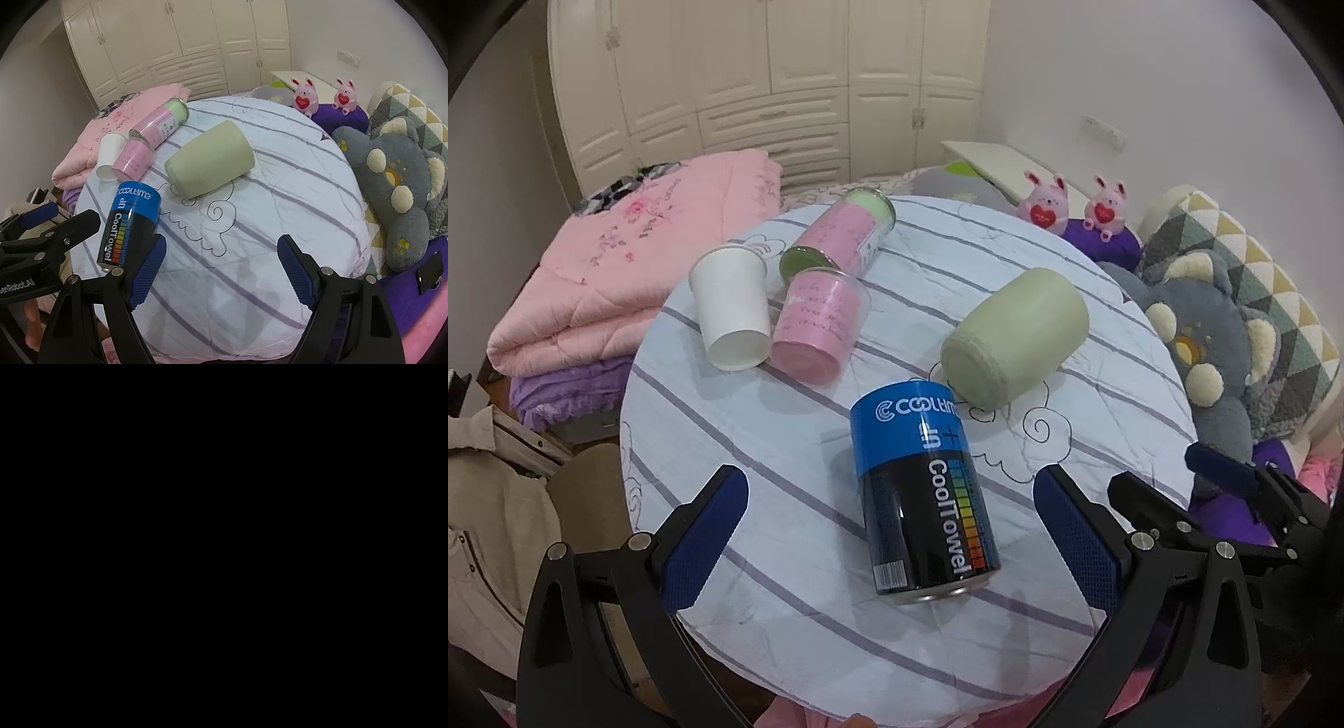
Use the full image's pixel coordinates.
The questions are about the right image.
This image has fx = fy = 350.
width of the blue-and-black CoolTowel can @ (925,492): 6 cm
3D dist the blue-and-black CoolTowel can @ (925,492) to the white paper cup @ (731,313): 18 cm
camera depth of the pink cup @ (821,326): 23 cm
